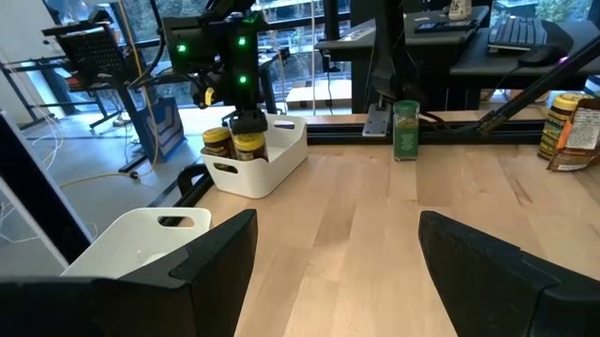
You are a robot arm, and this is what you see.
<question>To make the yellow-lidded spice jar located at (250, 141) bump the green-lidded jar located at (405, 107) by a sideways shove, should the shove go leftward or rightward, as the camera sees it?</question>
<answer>rightward</answer>
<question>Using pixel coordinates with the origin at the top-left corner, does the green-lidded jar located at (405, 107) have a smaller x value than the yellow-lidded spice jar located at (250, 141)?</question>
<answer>no</answer>
